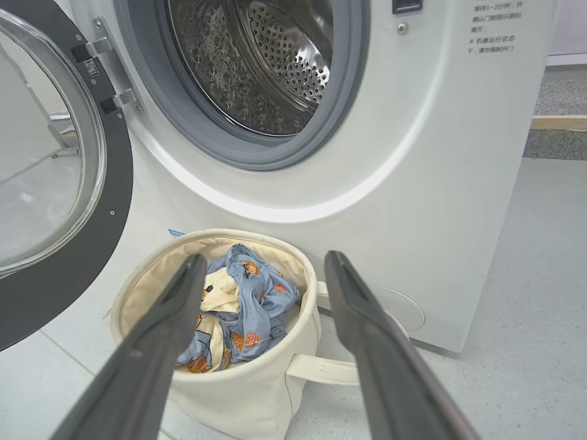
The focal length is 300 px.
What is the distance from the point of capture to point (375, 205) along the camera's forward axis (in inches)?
13.85

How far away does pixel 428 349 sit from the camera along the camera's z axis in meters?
0.49

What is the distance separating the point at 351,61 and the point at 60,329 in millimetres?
833

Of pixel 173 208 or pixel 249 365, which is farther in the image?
pixel 173 208

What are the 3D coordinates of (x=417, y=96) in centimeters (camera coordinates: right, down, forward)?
(10.7, -10.7, 27.1)

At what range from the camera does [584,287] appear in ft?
1.79

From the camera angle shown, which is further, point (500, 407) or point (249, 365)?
point (500, 407)

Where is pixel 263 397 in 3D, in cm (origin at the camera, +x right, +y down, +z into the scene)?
(-3.3, 19.8, 33.4)

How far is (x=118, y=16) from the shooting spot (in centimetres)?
36.0

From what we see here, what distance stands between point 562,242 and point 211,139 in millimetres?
700

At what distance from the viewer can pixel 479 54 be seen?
0.22 meters

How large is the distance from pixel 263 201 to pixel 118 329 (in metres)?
0.27

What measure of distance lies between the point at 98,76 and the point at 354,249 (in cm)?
43.3

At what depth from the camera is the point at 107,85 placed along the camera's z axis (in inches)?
16.24

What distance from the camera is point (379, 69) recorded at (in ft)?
0.91

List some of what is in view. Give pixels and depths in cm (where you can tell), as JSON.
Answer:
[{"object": "steel drum", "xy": [267, 67]}, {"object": "clothes", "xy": [249, 299], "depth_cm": 40.6}]

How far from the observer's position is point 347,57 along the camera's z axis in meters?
0.28

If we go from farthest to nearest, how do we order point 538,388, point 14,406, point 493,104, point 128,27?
point 14,406 > point 538,388 > point 128,27 > point 493,104
